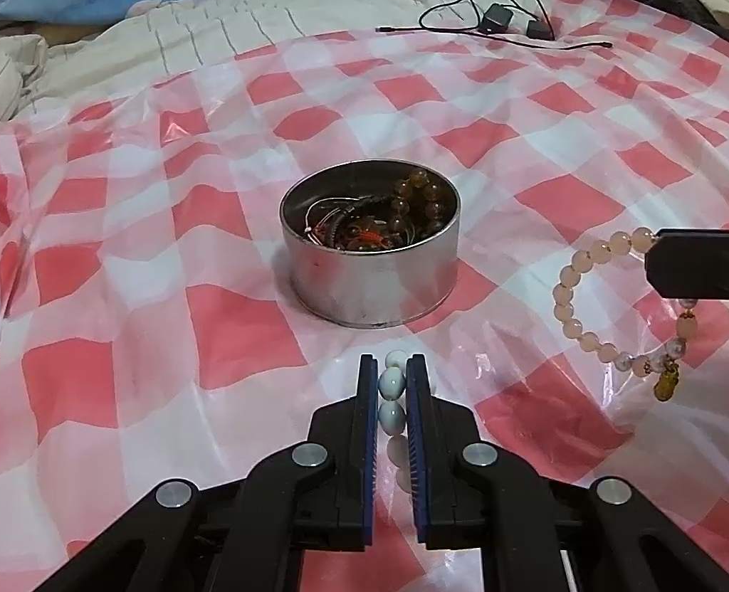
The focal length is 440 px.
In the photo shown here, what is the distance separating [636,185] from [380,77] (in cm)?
28.0

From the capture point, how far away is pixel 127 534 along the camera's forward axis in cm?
5.9

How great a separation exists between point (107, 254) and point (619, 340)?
0.295 meters

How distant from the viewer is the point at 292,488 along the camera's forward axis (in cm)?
7.4

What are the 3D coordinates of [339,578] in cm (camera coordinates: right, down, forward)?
(-1.0, 10.1, 13.3)

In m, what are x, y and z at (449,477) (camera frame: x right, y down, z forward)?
(0.016, 0.035, 0.078)

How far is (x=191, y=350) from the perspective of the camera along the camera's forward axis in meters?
0.184

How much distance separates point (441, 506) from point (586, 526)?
0.090ft

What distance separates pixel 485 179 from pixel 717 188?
0.641ft

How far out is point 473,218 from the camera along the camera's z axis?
0.272 metres

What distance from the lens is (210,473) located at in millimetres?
159

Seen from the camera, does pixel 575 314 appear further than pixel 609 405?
Yes

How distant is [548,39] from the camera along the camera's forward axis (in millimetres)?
587

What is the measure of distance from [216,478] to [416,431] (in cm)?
10.6

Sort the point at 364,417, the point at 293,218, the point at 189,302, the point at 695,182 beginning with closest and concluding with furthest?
the point at 364,417 → the point at 189,302 → the point at 293,218 → the point at 695,182

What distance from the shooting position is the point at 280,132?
0.370m

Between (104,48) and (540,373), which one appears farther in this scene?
(104,48)

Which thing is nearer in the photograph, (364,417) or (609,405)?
(364,417)

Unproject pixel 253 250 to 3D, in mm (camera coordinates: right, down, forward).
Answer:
(-68, -27, 261)

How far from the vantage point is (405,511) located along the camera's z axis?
151 mm

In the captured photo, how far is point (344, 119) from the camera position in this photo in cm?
35.8

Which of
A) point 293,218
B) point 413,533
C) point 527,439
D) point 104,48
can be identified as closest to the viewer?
point 413,533

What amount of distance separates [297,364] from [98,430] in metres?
0.099
